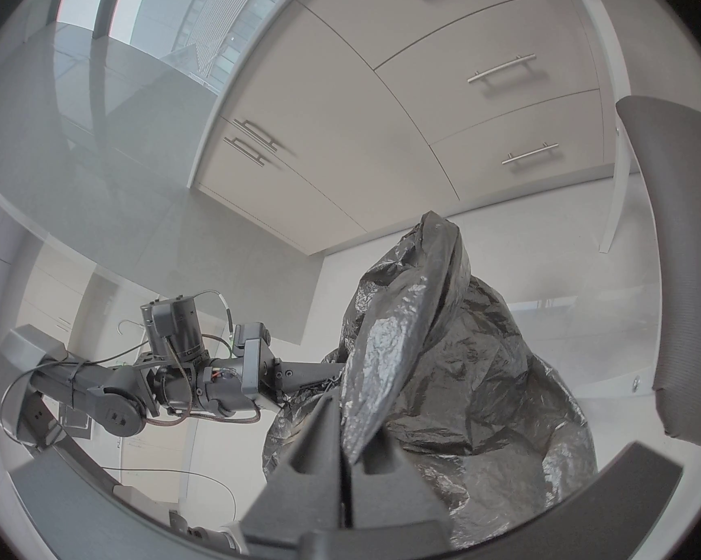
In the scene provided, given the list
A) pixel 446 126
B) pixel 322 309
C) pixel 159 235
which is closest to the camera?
pixel 446 126

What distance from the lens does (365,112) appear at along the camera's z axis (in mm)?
409

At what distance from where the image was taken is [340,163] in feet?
1.835

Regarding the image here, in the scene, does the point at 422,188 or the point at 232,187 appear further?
the point at 232,187

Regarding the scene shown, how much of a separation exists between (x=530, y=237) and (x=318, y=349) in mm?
901

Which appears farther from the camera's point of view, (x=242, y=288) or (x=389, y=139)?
(x=242, y=288)

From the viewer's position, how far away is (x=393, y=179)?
0.580 m

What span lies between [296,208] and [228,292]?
1.461ft

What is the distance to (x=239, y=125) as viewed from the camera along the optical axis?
1.470 ft

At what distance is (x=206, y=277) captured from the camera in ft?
2.398

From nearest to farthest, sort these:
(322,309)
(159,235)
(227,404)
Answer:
(227,404) < (159,235) < (322,309)

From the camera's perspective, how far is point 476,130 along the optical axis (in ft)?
1.250

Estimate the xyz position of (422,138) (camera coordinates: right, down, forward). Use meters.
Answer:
(0.179, -0.344, 0.440)

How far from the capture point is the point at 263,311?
894 mm

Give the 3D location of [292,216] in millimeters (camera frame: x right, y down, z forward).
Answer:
(-239, -263, 830)

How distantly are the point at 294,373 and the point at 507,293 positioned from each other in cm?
57.6

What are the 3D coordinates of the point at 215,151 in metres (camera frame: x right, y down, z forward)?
(-0.443, -0.431, 0.550)

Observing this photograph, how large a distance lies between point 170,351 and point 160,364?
2.6 centimetres

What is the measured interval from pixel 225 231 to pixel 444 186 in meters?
0.854

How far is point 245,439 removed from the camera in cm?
95.7

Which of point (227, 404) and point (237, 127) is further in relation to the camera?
point (237, 127)

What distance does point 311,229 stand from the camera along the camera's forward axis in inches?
34.97

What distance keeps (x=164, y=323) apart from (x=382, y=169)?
1.966ft
